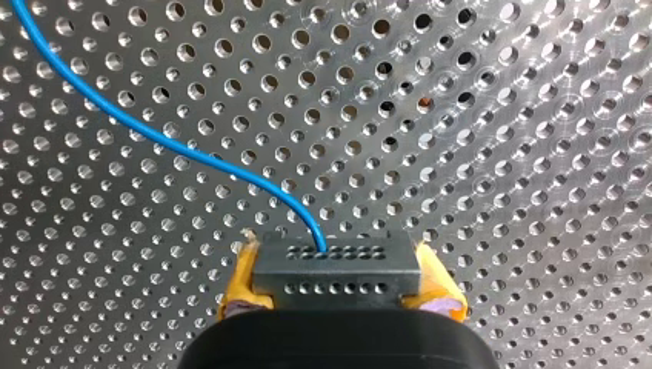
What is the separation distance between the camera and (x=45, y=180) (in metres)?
0.283

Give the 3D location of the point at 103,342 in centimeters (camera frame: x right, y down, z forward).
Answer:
(-16.6, 10.7, 34.4)

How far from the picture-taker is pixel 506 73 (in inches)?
9.14

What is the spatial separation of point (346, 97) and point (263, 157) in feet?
0.193

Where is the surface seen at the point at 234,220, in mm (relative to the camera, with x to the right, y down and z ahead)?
(-58, 14, 289)

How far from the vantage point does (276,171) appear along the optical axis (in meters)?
0.267

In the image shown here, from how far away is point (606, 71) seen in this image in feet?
0.749

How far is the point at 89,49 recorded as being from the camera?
0.802 feet

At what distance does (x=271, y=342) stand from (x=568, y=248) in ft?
0.816

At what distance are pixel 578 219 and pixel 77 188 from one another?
0.300 metres

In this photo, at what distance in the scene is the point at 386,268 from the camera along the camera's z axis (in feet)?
0.369

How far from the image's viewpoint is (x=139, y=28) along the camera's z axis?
23.7cm

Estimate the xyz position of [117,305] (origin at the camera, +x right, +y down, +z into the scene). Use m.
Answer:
(-0.147, 0.075, 0.326)

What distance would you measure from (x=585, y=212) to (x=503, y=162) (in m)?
0.058

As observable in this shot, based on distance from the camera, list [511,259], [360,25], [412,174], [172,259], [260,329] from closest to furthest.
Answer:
[260,329] → [360,25] → [412,174] → [511,259] → [172,259]

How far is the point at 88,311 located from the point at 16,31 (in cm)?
19.0

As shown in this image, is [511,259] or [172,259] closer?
[511,259]

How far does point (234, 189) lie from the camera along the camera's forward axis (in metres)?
0.275

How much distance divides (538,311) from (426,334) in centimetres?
25.3

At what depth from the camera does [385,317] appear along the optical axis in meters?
0.084

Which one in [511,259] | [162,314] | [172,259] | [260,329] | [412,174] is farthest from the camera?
[162,314]

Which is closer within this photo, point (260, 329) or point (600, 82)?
point (260, 329)
